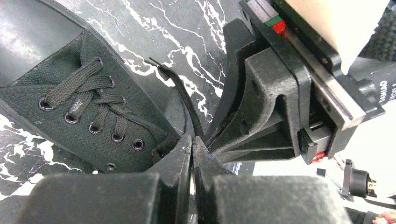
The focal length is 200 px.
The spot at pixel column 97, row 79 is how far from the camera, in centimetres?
14.3 cm
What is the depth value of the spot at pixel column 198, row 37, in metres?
0.276 m
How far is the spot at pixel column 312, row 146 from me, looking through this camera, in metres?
0.109 m
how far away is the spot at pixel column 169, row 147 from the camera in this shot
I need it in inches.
6.2 in
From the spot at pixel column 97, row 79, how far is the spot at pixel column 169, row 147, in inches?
2.9 in
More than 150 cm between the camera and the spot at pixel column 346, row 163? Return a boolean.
false
